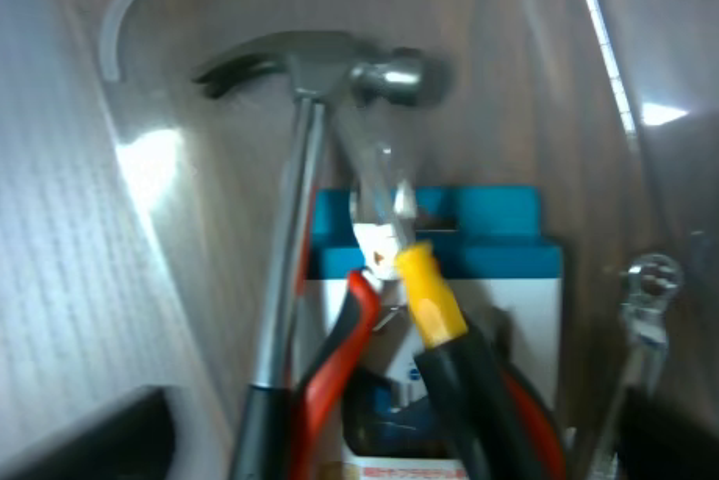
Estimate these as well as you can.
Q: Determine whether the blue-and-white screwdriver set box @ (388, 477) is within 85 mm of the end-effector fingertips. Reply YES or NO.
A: YES
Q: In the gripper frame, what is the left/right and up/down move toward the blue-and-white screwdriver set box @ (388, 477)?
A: 1 mm to the right and 50 mm down
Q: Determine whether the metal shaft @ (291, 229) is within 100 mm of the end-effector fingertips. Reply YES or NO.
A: YES
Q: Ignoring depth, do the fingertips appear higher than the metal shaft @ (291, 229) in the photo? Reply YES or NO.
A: NO
